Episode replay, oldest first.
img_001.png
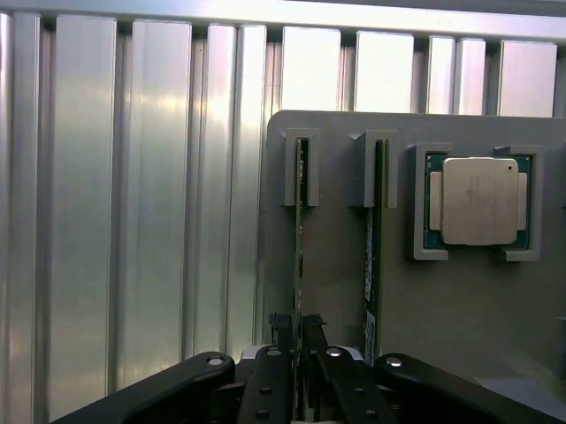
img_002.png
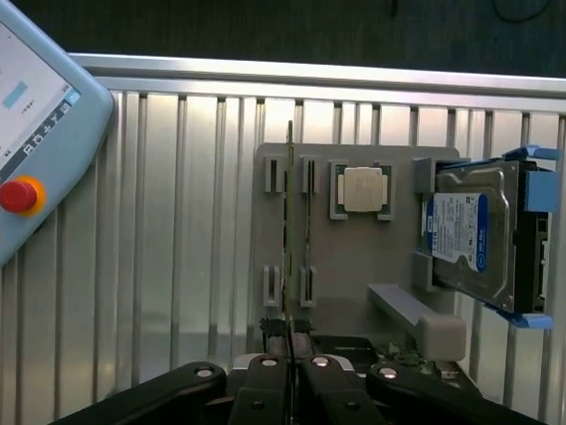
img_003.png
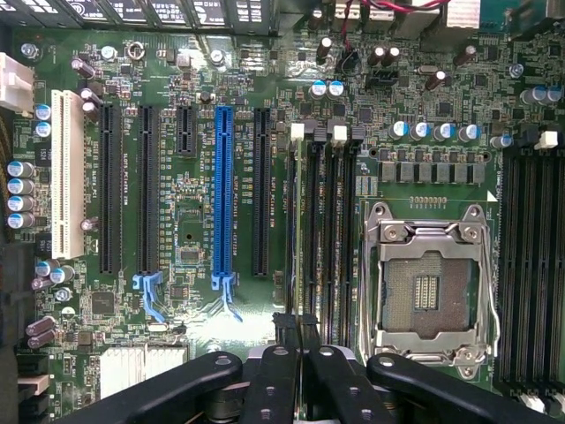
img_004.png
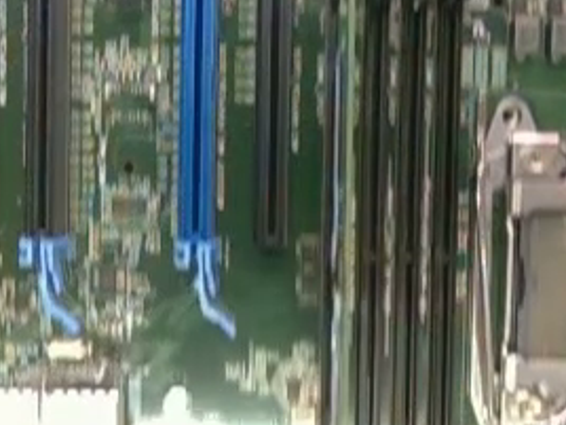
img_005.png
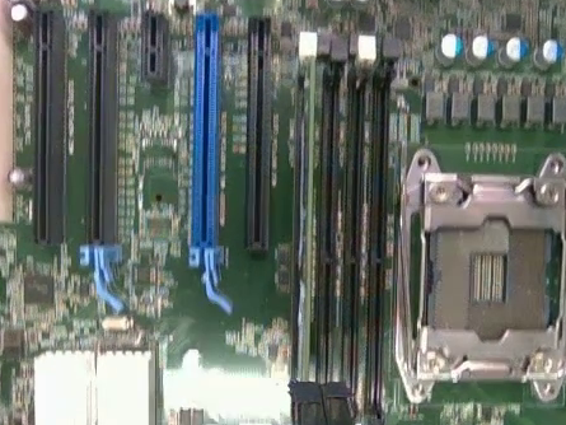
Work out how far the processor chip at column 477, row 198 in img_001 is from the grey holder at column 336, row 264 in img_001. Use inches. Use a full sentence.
The actual distance between the processor chip at column 477, row 198 in img_001 and the grey holder at column 336, row 264 in img_001 is close to 3.0 in.
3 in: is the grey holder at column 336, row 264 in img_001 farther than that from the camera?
Yes.
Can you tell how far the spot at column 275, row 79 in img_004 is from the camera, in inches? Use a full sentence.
From where the picture was taken, the spot at column 275, row 79 in img_004 is about 9.0 in away.
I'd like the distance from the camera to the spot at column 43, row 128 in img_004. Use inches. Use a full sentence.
From where the picture was taken, the spot at column 43, row 128 in img_004 is about 8.9 in away.
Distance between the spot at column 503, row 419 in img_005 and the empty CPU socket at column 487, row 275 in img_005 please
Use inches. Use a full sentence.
The spot at column 503, row 419 in img_005 and the empty CPU socket at column 487, row 275 in img_005 sit about 2.4 in from each other.
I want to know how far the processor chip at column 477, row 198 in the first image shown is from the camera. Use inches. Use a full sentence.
From where the picture was taken, the processor chip at column 477, row 198 in the first image shown is about 6.7 in away.
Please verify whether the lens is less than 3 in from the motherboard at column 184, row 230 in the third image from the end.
No.
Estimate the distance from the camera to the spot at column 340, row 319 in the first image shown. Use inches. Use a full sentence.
The spot at column 340, row 319 in the first image shown is at a depth of 7.2 in.
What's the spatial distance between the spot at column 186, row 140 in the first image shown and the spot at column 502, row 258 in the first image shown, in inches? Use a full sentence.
The spot at column 186, row 140 in the first image shown and the spot at column 502, row 258 in the first image shown are 7.0 in apart.
